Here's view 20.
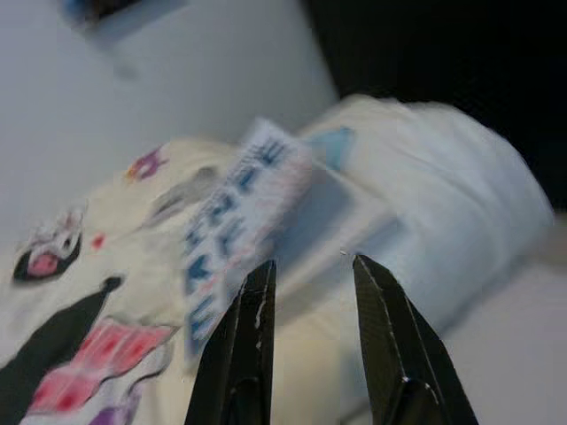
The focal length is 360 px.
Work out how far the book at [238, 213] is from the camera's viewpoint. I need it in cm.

28.3

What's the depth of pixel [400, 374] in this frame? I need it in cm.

6.8

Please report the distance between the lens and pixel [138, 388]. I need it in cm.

20.4

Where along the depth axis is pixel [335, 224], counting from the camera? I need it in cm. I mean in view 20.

21.1

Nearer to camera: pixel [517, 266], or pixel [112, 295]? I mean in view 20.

pixel [517, 266]

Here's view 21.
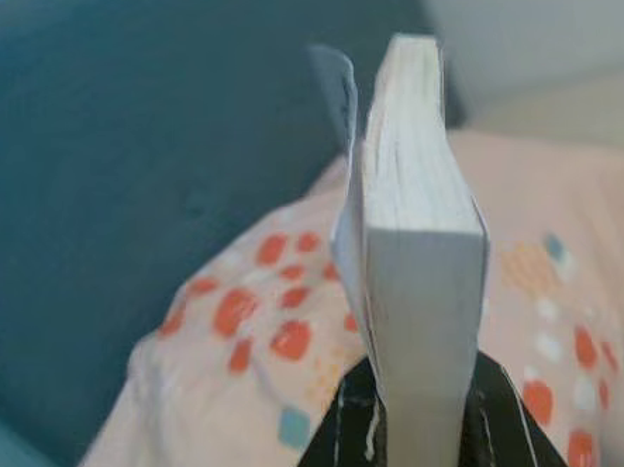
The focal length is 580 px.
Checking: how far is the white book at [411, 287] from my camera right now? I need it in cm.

7.2

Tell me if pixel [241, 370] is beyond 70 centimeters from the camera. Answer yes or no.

no

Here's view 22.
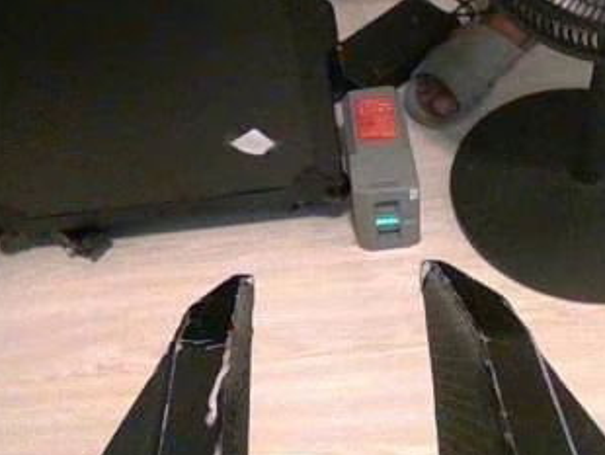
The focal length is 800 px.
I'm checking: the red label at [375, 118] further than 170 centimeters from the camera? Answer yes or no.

no

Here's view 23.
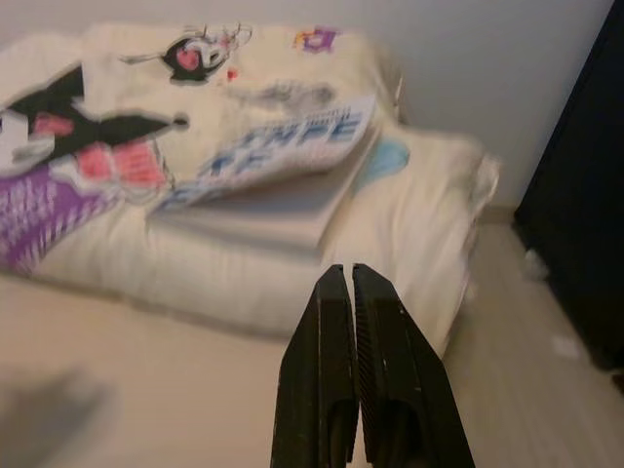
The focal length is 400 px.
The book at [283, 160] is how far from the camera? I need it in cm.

33.5

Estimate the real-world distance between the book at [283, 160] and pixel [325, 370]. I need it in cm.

28.0

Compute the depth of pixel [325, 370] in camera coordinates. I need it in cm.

7.0

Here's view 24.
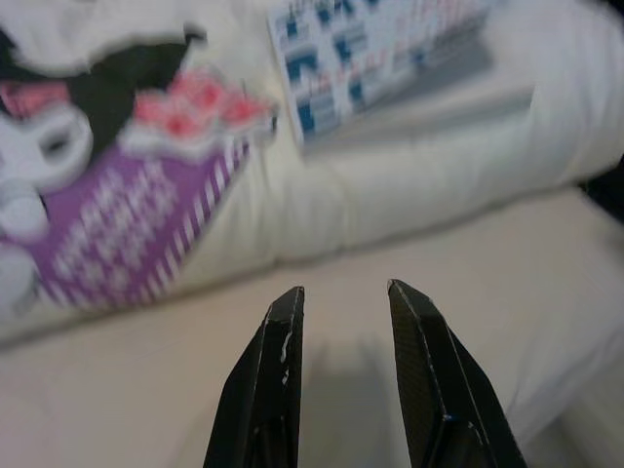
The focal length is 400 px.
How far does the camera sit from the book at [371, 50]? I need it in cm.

26.3

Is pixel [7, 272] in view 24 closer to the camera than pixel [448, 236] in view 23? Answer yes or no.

yes

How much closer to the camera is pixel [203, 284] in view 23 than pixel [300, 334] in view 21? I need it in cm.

15.1

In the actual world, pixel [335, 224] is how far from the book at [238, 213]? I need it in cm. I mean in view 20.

9.8

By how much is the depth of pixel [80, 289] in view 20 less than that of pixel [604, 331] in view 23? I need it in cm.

47.3

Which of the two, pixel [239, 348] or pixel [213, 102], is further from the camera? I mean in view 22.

pixel [213, 102]

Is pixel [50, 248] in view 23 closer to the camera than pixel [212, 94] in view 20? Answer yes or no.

yes

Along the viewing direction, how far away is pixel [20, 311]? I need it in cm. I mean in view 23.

33.4

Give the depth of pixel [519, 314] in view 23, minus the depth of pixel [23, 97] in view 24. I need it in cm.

67.6

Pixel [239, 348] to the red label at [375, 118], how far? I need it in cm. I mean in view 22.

86.9

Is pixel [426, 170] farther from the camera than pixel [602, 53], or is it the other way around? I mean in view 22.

pixel [426, 170]

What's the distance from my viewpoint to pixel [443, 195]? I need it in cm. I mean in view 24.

25.6

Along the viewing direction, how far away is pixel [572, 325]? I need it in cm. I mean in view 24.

24.8

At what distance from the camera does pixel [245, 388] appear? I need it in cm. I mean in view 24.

7.4

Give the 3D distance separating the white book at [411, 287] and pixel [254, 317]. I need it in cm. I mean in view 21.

41.1

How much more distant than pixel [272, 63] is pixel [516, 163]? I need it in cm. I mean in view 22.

22.2

